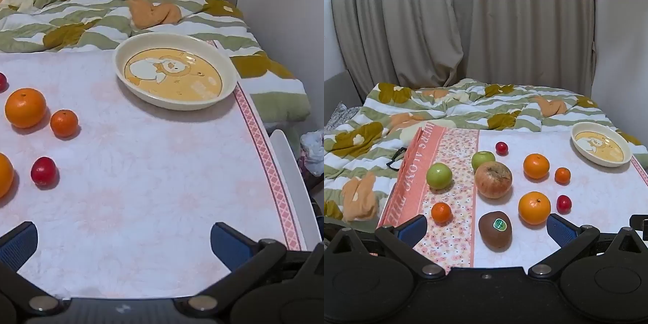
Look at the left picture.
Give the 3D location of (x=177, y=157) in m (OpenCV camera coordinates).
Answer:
(0.020, -0.006, 0.344)

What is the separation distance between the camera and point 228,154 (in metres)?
0.358

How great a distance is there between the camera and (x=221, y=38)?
88.2 centimetres

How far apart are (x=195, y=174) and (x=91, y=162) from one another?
0.421 feet

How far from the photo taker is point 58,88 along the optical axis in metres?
0.390

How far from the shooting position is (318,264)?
2.77 inches

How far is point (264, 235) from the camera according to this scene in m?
0.295

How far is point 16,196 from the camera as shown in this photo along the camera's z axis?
28.0 cm

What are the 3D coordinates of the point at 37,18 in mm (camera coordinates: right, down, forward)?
(-454, -554, 848)

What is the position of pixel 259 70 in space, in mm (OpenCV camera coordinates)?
(258, -232, 646)

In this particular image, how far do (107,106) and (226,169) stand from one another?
0.187 m

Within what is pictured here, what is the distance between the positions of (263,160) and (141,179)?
16.9 centimetres

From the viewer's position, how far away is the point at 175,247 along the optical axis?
0.905 ft

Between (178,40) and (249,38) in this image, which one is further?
(249,38)

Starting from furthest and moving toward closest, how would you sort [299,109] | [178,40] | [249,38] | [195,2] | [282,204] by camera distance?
[195,2] → [249,38] → [299,109] → [178,40] → [282,204]

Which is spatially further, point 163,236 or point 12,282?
point 163,236

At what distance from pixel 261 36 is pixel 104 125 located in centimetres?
110.7

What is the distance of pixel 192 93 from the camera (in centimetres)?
41.1

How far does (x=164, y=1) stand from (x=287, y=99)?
728 mm

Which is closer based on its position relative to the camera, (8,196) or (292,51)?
(8,196)

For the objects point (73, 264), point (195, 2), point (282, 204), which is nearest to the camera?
point (73, 264)

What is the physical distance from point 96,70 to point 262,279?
1.387 ft

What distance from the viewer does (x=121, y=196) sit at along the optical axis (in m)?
0.302
